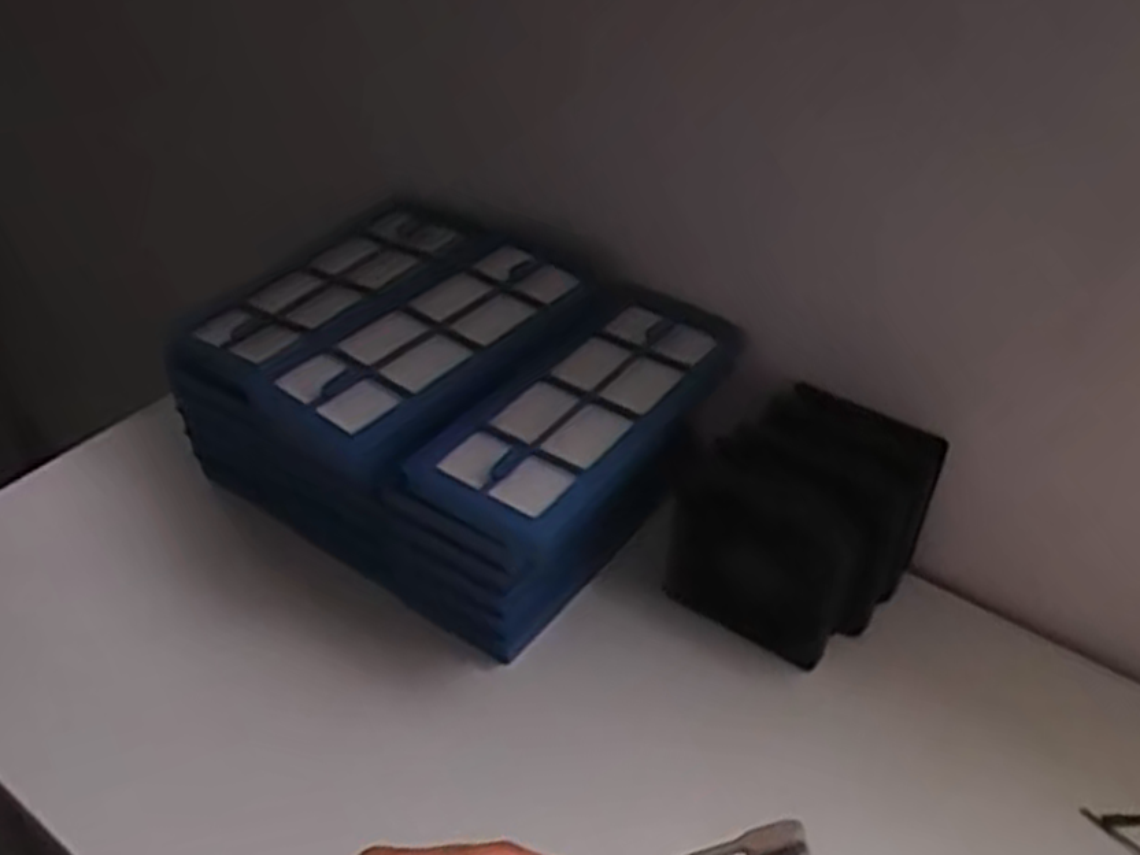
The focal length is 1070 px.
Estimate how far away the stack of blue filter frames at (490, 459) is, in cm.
62.6
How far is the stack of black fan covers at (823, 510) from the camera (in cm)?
59.2
